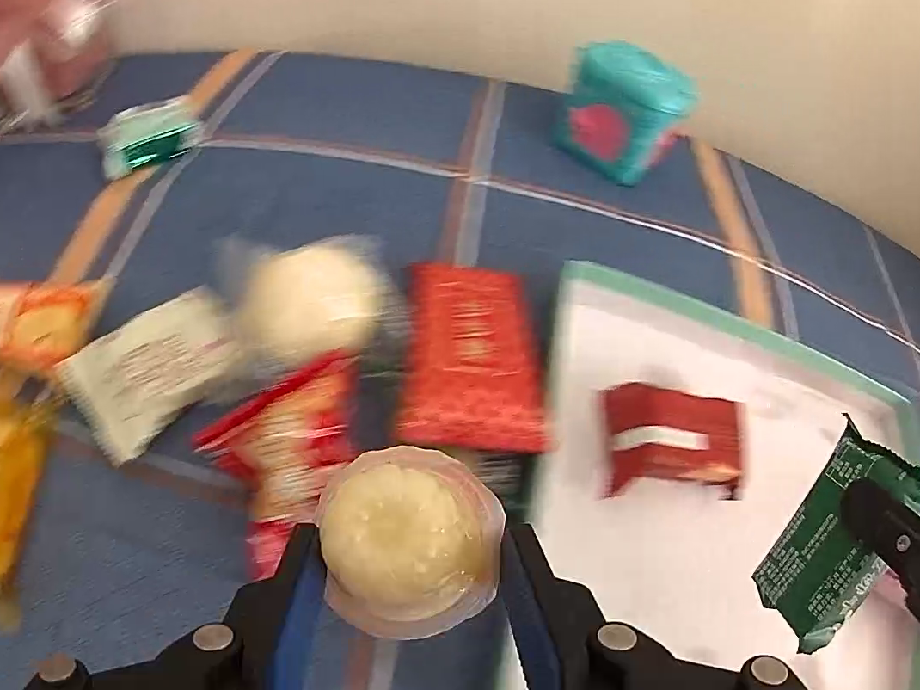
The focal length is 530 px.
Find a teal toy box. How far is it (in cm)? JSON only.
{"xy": [622, 113], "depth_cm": 29.9}
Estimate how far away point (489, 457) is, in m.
0.220
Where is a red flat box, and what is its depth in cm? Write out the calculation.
Location: (470, 354)
Endpoints: (408, 352), (541, 365)
Apparent size = √((541 - 408)² + (365 - 352)²) = 134 px
Actual size ≈ 6.0 cm
Depth = focal length × actual size / apparent size = 530 × 6.0 / 134 = 23.7 cm
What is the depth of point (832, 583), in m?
0.131
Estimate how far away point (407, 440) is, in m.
0.206
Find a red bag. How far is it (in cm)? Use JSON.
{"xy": [293, 440], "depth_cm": 19.1}
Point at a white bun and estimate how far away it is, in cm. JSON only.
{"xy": [312, 303], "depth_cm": 21.9}
